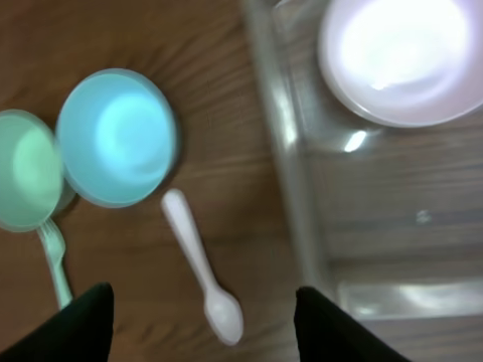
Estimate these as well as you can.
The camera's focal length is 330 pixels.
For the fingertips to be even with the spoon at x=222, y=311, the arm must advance 16 cm.
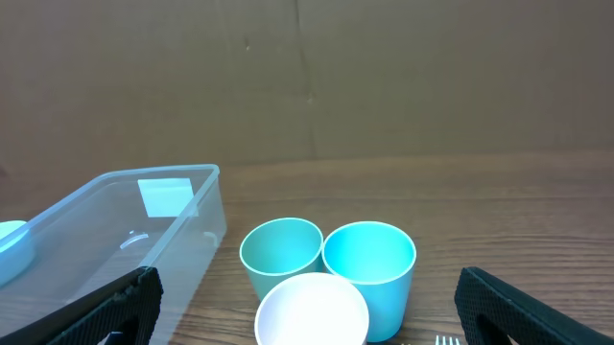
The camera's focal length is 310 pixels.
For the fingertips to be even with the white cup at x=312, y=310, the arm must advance 9 cm.
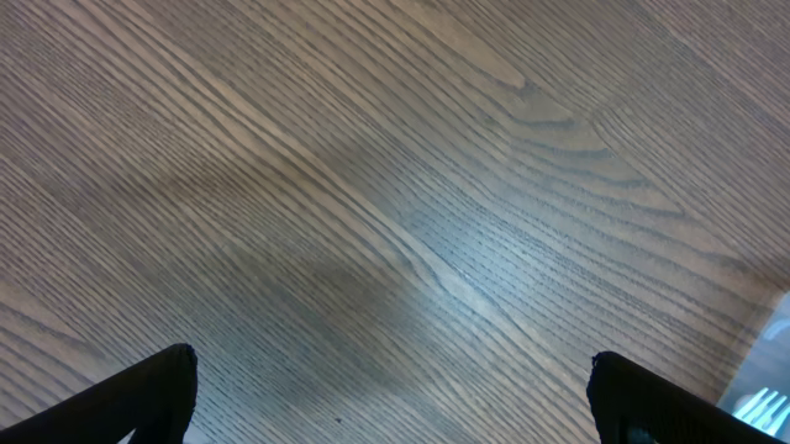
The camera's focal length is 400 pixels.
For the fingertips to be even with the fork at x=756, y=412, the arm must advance 10 cm.
